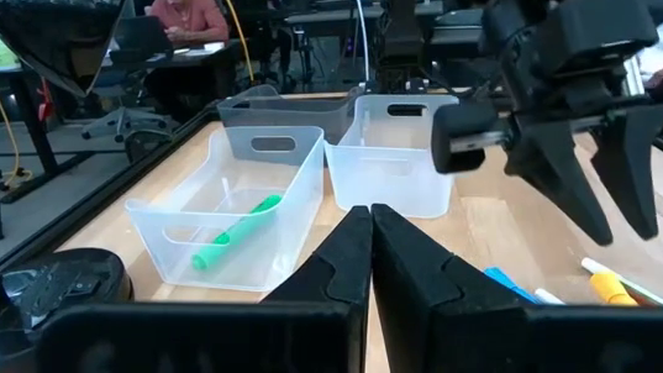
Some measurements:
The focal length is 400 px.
Q: Is the straight-line distance between the gripper's fingertips and the green marker seen at 238,231 at most 500mm? Reply YES or NO.
A: YES.
Q: If the yellow marker seen at 604,280 stays put, must the gripper move to the right to align with it? Reply YES or NO.
A: YES.
Q: To increase the distance from the yellow marker seen at 604,280, which vertical direction in the image should the gripper take?
A: Up.
